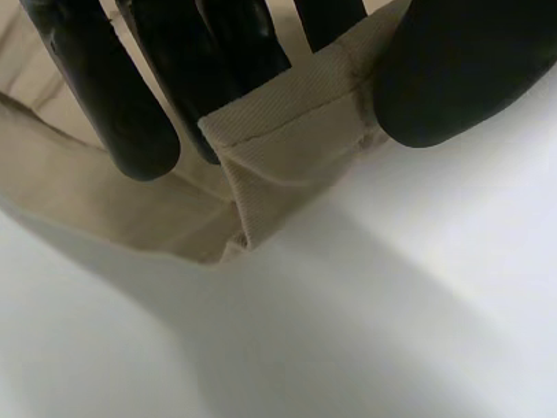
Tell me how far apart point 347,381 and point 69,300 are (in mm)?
171

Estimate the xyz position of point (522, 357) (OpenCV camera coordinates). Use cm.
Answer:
(13.4, 8.1, 30.0)

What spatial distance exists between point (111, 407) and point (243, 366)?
7.5cm

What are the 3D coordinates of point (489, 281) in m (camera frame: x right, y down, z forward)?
(0.123, 0.042, 0.315)

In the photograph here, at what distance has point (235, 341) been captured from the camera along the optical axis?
1.024 feet

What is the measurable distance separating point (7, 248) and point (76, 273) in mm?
51

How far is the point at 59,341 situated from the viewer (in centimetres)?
32.0

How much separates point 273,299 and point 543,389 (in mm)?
154

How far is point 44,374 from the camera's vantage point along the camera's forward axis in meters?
0.31

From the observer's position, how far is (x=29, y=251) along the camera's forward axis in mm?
342

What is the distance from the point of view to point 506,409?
0.29 meters

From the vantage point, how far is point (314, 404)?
298 mm

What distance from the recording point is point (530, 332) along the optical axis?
304 millimetres

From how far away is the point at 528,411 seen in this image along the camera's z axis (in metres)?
0.29

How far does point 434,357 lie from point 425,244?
6.5 centimetres

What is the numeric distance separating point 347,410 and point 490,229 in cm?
13.6

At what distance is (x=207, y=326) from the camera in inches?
12.48

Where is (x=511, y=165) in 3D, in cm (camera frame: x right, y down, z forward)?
(14.8, -2.8, 34.0)
